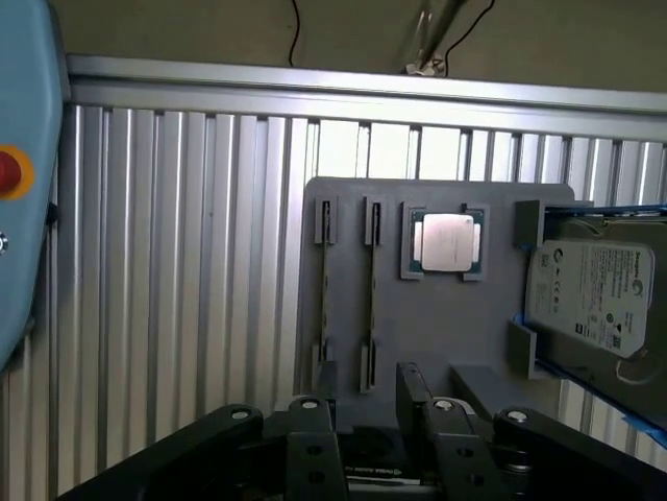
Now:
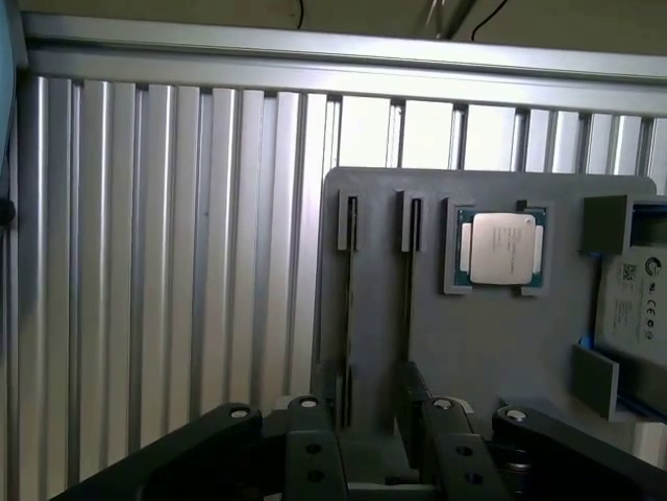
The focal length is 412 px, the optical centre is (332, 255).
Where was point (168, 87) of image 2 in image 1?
[180, 113]
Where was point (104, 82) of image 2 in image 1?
[129, 110]
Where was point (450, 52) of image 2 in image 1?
[408, 84]
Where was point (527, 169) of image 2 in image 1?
[471, 177]
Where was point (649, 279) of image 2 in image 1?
[556, 265]
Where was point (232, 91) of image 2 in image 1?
[232, 116]
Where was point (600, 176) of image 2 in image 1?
[528, 184]
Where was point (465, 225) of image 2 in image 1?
[417, 224]
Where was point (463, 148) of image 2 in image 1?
[418, 161]
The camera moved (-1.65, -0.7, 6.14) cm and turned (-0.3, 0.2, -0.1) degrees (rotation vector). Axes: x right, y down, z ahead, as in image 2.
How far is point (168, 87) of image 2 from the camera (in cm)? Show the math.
Match in image 1: (180, 113)
Lens distortion: small
With the camera's turn undone = (180, 113) rotated by (0.3, -0.2, 0.1) degrees = (178, 110)
Shift in y = 110 - 87 = 23 px
Pixels from centre = 110 - 255 = -145 px
Depth = (focal length * move down - pixels from centre * move ahead) / shift = (412 * (-0.7) - (-145) * 6.14) / 23 = (-288.4 - (-890.3)) / 23 = 601.9 / 23 = 26.2 cm
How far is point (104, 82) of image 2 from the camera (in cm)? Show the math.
Match in image 1: (129, 110)
Lens distortion: small
With the camera's turn undone = (129, 110) rotated by (0.3, -0.2, 0.1) degrees = (127, 107)
Shift in y = 107 - 82 = 25 px
Pixels from centre = 107 - 255 = -148 px
Depth = (focal length * move down - pixels from centre * move ahead) / shift = (412 * (-0.7) - (-148) * 6.14) / 25 = (-288.4 - (-908.72)) / 25 = 620.32 / 25 = 24.8 cm
